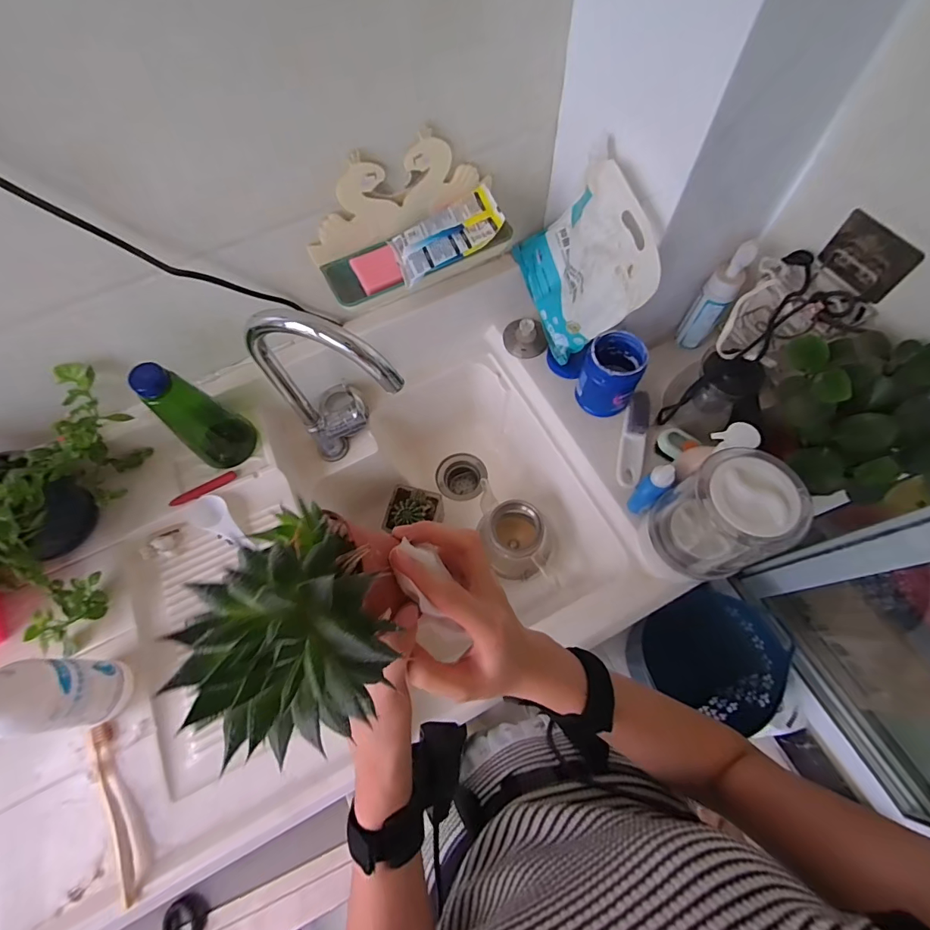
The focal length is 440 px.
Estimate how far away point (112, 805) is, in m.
0.485
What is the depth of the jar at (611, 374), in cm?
69.1
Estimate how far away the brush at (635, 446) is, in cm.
70.0
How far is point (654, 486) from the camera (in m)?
0.604
